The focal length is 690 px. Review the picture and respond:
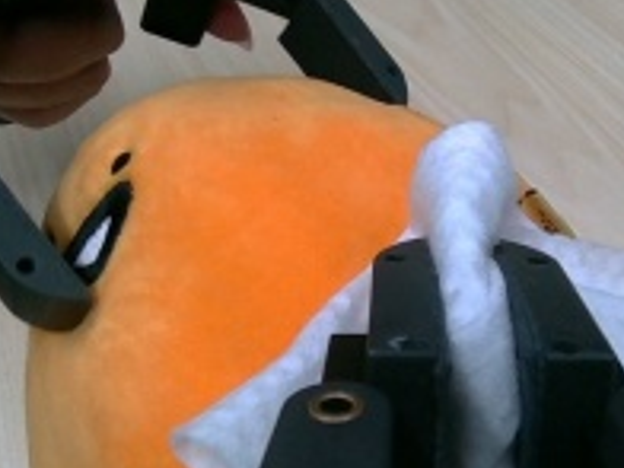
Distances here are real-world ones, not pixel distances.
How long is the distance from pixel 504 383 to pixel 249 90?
9.0cm

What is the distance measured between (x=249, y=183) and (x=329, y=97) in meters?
0.036

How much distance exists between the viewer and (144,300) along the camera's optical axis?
13.2cm

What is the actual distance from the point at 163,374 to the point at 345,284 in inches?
1.14

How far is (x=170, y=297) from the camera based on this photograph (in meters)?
0.119

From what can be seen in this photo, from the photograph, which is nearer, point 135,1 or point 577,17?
point 577,17

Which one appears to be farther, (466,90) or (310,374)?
(466,90)

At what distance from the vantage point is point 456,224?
0.097 m

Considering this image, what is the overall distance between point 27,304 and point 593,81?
0.246 meters

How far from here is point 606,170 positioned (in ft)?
0.828

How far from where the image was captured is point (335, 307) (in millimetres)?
99

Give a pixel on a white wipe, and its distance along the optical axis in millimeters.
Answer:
(466, 198), 101 millimeters

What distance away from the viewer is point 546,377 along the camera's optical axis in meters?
0.068

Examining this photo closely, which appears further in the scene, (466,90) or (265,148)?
(466,90)

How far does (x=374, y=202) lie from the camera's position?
11.7cm

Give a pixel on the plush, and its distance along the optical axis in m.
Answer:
(224,230), 0.115 m

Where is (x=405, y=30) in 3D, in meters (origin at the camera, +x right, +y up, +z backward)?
(0.046, 0.097, -0.329)

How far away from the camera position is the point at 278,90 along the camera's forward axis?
14.7cm

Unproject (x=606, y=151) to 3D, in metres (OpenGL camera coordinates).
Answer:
(0.115, 0.032, -0.259)
